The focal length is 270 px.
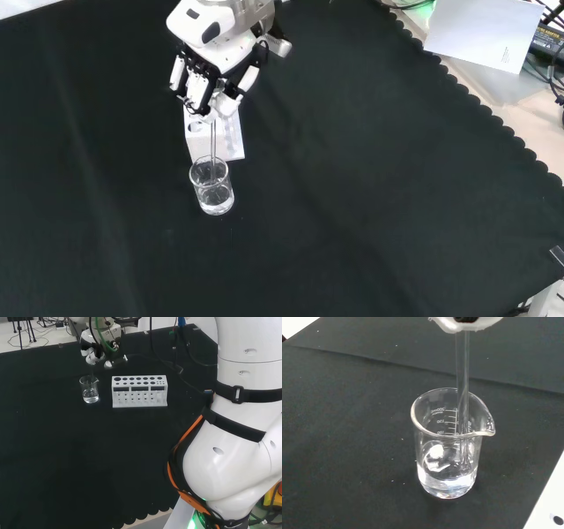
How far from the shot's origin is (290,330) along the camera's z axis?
1.916 ft

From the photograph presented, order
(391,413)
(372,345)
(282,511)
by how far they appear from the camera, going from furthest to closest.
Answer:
1. (372,345)
2. (391,413)
3. (282,511)

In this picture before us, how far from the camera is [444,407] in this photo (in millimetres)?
273

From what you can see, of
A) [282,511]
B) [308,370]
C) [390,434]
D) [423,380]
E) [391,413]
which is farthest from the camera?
[308,370]

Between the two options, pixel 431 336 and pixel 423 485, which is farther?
pixel 431 336

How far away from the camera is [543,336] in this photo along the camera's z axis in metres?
0.52

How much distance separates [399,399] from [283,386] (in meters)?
0.19

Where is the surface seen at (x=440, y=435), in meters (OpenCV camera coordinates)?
(0.013, 0.010, 0.215)

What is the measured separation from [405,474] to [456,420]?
0.277 feet

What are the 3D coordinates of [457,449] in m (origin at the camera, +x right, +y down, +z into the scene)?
(0.032, 0.025, 0.254)

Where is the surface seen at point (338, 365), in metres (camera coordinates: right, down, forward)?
(-0.149, -0.101, 0.470)

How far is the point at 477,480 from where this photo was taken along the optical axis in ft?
0.97

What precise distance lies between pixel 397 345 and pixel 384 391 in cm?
14.0

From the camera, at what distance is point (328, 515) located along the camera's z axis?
0.27 m

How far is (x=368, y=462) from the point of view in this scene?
31.9 centimetres

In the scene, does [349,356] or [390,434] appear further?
[349,356]

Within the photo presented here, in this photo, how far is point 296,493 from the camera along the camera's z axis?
0.959 feet

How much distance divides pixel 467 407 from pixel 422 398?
0.05m

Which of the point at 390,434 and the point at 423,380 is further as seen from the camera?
the point at 423,380

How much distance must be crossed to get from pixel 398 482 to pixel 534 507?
0.464 ft

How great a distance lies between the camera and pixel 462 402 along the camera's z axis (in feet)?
0.87

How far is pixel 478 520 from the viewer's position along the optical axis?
0.866ft

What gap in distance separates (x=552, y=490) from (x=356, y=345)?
1.364 ft
